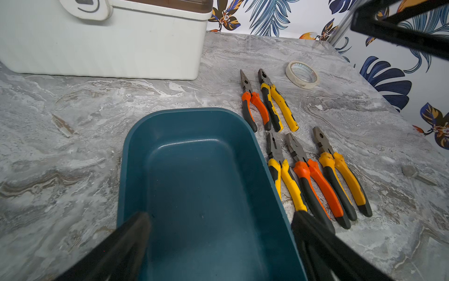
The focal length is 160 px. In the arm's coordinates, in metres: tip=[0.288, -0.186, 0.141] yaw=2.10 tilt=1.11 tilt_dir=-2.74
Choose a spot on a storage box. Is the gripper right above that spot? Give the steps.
Storage box: pixel (206, 170)
Where the gripper would land: (196, 237)
Offset right in the picture ≈ 0.008 m
Offset up in the picture ≈ 0.082 m
Picture right, in the arm's axes = (cos(yaw), sin(yaw)) = (cos(2.10), sin(2.10)) = (-0.505, 0.863)
Picture up, in the arm's axes = (-sin(yaw), cos(yaw)) = (-0.863, -0.505)
Move = offset right × picture right + offset up × picture up = 0.008 × (-0.505, 0.863) + 0.082 × (-0.863, -0.505) = (-0.075, -0.035) m
Target = tip + move = (0.288, -0.186) + (-0.075, -0.035) = (0.213, -0.221) m
Distance to move = √((-0.075)² + (-0.035)²) = 0.083 m
Lined up (within 0.02 m)? 0.083 ≥ 0.02, so no
